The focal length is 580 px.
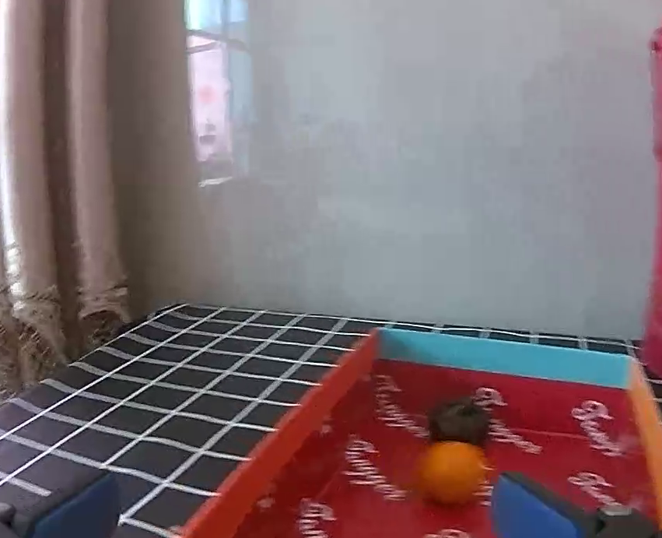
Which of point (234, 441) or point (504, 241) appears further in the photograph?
point (504, 241)

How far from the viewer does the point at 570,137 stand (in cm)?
51.3

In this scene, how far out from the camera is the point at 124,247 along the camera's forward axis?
2.296 feet

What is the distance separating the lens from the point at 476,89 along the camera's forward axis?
1.753 ft

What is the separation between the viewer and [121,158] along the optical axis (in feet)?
2.229

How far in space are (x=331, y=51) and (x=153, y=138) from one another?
23.7cm

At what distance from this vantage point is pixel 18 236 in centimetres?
54.9

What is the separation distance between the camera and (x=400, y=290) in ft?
1.953

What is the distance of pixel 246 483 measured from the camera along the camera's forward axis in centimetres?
20.6

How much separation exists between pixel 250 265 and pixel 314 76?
22.0 centimetres

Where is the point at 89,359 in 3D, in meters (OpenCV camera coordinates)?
(-0.212, 0.076, 0.476)

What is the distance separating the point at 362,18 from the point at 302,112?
0.118 m

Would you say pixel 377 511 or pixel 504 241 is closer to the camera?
pixel 377 511

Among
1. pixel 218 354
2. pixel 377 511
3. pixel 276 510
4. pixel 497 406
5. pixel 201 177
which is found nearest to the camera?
pixel 276 510

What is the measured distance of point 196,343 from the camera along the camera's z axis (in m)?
0.516

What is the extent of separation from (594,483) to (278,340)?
31.2cm

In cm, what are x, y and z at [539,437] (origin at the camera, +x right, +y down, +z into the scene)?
(12.8, 9.9, 32.7)

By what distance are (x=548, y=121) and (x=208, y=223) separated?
15.12 inches

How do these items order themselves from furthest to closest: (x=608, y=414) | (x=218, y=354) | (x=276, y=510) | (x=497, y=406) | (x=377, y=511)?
(x=218, y=354)
(x=497, y=406)
(x=608, y=414)
(x=377, y=511)
(x=276, y=510)

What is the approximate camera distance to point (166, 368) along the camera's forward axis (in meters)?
0.454

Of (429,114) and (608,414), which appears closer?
(608,414)

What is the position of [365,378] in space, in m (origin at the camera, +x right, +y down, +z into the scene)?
(0.020, 0.064, 0.341)

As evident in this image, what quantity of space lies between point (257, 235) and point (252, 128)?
119 millimetres
